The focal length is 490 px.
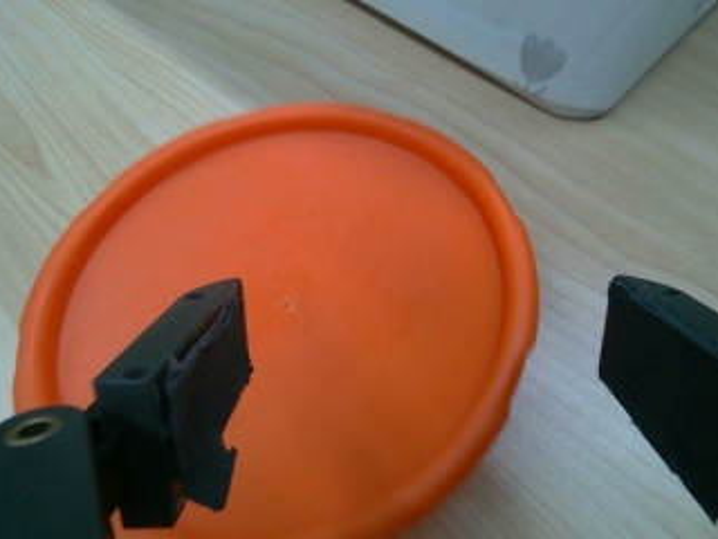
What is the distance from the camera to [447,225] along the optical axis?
16.4 centimetres

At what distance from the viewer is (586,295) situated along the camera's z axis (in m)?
0.160

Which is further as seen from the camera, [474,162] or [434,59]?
[434,59]

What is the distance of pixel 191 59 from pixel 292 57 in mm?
47

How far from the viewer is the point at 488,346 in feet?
0.467

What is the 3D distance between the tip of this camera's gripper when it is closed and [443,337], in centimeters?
3.9

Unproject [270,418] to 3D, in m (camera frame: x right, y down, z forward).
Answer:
(-0.025, 0.043, 0.142)

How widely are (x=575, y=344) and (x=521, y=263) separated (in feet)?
0.107

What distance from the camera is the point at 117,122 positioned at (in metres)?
0.213

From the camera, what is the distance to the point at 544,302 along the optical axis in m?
0.160

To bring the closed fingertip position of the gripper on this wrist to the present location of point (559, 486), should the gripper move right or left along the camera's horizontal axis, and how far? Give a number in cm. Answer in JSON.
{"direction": "right", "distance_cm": 4.2}

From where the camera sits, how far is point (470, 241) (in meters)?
0.160

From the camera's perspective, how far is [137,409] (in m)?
0.064

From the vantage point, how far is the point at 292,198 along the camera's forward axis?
0.575 feet

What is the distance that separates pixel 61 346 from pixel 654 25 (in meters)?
0.216

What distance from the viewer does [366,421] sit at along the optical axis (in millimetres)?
138

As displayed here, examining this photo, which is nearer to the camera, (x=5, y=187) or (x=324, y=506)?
(x=324, y=506)

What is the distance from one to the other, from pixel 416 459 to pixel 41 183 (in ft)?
0.587

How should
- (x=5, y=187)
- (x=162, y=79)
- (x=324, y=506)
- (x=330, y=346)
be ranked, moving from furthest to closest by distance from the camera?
(x=162, y=79) > (x=5, y=187) > (x=330, y=346) > (x=324, y=506)

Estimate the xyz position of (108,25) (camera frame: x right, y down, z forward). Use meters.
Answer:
(-0.124, -0.121, 0.247)

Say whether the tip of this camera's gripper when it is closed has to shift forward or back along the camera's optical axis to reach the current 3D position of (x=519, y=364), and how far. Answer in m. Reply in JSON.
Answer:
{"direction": "forward", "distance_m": 0.021}

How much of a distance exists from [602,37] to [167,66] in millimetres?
185

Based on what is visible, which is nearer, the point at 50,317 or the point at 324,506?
the point at 324,506

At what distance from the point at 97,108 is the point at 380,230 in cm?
14.4

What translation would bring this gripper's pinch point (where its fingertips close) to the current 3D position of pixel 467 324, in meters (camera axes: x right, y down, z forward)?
(0.019, 0.010, 0.035)

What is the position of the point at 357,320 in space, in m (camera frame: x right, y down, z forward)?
(0.000, 0.016, 0.154)

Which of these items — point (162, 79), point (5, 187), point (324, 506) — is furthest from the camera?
point (162, 79)
